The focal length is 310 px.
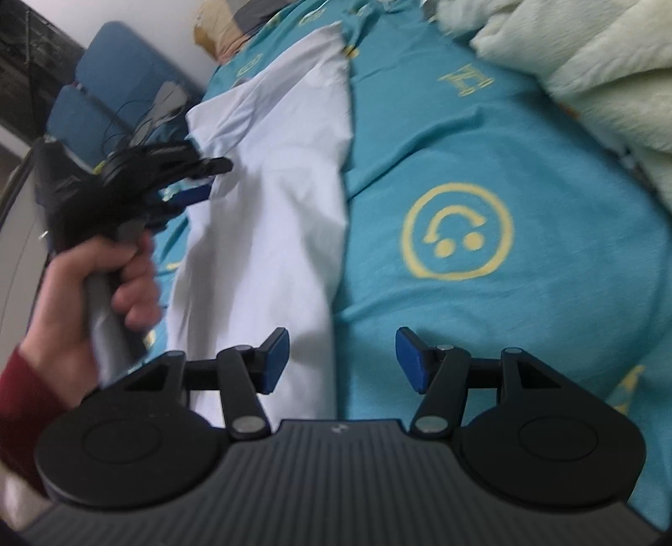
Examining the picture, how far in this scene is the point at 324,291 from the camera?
198 millimetres

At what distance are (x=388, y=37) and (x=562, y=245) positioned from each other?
1.212ft

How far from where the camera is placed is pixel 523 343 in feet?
0.466

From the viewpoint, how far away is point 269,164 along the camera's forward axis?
0.281 meters

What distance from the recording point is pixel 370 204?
9.09 inches

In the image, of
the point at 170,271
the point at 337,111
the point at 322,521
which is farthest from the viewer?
the point at 170,271

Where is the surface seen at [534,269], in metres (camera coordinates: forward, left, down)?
(0.158, -0.112, 0.004)

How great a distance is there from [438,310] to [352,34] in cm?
42.6

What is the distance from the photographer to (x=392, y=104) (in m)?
0.278

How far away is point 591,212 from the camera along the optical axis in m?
0.155

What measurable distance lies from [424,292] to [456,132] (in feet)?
0.456

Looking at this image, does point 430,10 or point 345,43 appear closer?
point 430,10

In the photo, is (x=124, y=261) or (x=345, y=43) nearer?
(x=124, y=261)

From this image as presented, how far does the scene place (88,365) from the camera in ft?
0.449

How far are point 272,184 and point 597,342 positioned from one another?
0.876 ft

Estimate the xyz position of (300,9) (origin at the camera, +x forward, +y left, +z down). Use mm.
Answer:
(591, 104, -638)

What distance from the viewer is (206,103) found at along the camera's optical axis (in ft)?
1.355

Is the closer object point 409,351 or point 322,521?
point 322,521

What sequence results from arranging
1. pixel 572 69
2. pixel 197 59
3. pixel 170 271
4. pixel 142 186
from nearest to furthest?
pixel 572 69
pixel 142 186
pixel 170 271
pixel 197 59

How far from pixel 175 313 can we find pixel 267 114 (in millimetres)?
242

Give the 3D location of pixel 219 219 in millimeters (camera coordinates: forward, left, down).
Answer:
(292, 122, -42)

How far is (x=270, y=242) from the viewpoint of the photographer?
0.798 ft

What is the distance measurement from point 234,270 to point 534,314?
0.767ft
